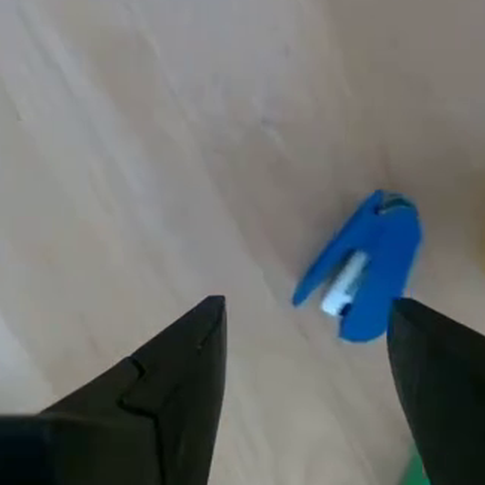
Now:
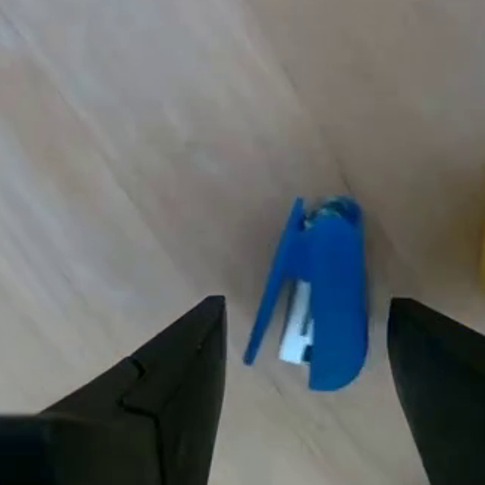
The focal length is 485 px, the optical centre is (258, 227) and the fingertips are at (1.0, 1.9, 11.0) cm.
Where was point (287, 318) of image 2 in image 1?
[335, 278]
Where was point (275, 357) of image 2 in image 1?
[316, 306]
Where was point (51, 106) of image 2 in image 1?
[152, 81]
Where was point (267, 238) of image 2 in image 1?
[321, 209]
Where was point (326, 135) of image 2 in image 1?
[376, 127]
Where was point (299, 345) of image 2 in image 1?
[339, 301]
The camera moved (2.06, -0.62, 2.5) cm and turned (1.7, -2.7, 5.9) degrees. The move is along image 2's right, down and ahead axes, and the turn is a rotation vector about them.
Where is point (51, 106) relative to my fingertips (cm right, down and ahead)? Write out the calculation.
Same point in image 1: (152, 81)
Lens distortion: small
With the camera's turn undone = (152, 81) rotated by (-1.7, 2.7, -5.9) degrees = (163, 108)
Disparity in x = 163 - 51 = 112 px
Pixels from centre = 163 - 258 = -95 px
Depth = (focal length * move right - pixels from centre * move ahead) / disparity = (485 * 2.06 - (-95) * 2.5) / 112 = (999.1 - (-237.5)) / 112 = 1236.6 / 112 = 11.0 cm
Right of the camera = (x - centre x) * depth / focal length = (51 - 258) * 11.0 / 485 = -4.7 cm
Down from the camera = (y - centre y) * depth / focal length = (106 - 227) * 11.0 / 485 = -2.7 cm
Offset = (right, down, depth) - fingertips = (-4.7, -2.7, 11.0) - (1.0, 1.9, 11.0) = (-5.7, -4.6, 0.0) cm
Would closing now pinch that exact spot? no
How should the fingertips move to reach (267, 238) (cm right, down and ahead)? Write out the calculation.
Same point in image 1: (321, 209)
Lens distortion: small
With the camera's turn undone = (321, 209) rotated by (-1.7, 2.7, -5.9) degrees = (343, 216)
Disparity in x = 343 - 267 = 76 px
Pixels from centre = 343 - 258 = 85 px
Depth = (focal length * move right - pixels from centre * move ahead) / disparity = (485 * 2.06 - 85 * 2.5) / 76 = (999.1 - 212.5) / 76 = 786.6 / 76 = 10.3 cm
Right of the camera = (x - centre x) * depth / focal length = (267 - 258) * 10.3 / 485 = 0.2 cm
Down from the camera = (y - centre y) * depth / focal length = (238 - 227) * 10.3 / 485 = 0.2 cm
Offset = (right, down, depth) - fingertips = (0.2, 0.2, 10.3) - (1.0, 1.9, 11.0) = (-0.8, -1.7, -0.7) cm
Would closing now pinch that exact spot? maybe
